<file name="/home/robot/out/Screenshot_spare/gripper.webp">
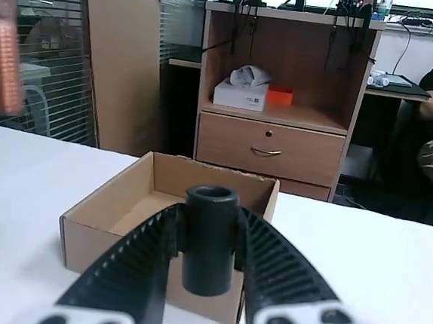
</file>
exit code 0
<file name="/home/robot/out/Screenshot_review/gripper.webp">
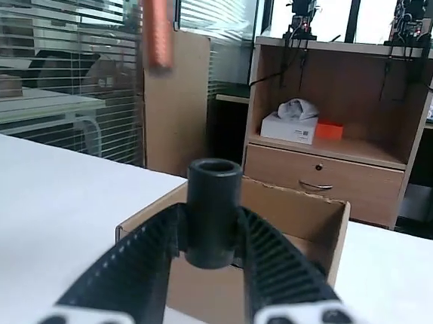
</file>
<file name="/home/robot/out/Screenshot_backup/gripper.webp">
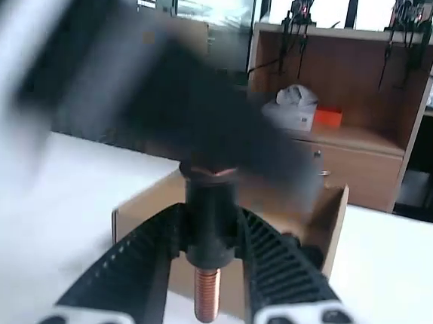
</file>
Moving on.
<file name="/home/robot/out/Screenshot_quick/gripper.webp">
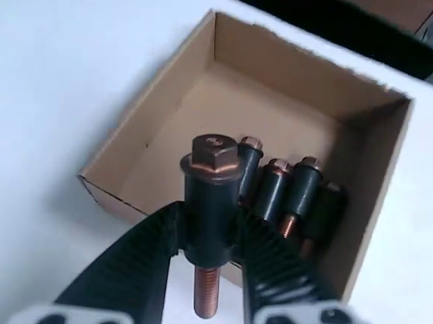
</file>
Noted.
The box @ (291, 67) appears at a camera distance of 0.25 metres.
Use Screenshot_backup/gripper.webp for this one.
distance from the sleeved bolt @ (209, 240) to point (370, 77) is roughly 1.30 metres
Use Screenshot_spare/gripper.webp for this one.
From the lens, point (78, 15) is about 1.06 metres away.
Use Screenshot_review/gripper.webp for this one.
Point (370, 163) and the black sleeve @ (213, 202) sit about 1.06 metres from each other.
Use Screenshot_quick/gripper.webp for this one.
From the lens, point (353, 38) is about 0.90 metres away.
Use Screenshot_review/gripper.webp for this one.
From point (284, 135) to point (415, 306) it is 0.97 metres.
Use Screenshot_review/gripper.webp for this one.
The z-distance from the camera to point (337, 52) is 1.26 metres.
